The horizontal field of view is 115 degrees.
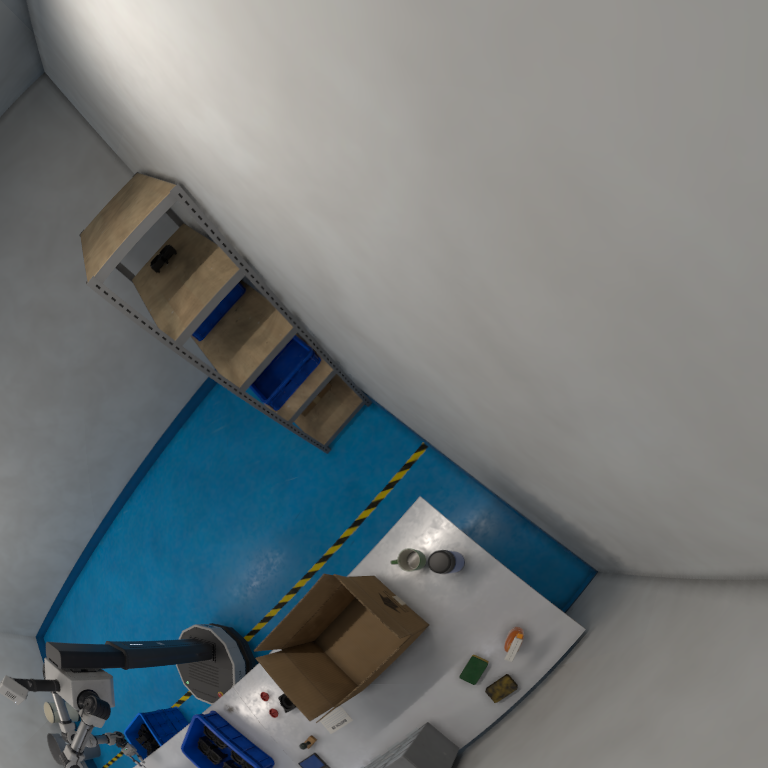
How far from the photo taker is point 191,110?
469 millimetres

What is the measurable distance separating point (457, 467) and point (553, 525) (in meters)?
0.772

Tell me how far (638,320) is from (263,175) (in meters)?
0.562

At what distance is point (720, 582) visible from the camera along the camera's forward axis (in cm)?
43.7

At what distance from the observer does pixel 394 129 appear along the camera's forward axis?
0.261 m

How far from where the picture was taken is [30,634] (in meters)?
2.443

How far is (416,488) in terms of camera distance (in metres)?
2.159

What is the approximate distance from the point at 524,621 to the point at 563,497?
53.3 cm

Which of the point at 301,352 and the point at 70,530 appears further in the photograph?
the point at 70,530

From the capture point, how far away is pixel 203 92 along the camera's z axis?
0.390m

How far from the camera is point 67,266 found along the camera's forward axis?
69.44 inches

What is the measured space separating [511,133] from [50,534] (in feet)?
13.662

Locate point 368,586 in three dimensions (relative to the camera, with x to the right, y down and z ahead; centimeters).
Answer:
(-5.0, 65.9, 112.5)

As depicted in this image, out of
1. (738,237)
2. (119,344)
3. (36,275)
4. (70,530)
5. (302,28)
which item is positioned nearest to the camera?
(738,237)

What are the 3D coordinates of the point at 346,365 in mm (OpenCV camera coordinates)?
(-189, -93, 1923)

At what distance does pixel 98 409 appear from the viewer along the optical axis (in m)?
2.390

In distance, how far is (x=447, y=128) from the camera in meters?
0.225

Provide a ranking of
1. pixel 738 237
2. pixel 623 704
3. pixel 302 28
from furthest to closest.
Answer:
pixel 623 704
pixel 302 28
pixel 738 237

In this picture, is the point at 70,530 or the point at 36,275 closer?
the point at 36,275

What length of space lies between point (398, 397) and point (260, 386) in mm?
1044

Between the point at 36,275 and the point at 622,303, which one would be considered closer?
the point at 622,303

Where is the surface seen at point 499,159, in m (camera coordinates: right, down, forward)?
(0.078, -0.151, 0.220)

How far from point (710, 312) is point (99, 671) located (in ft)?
7.636
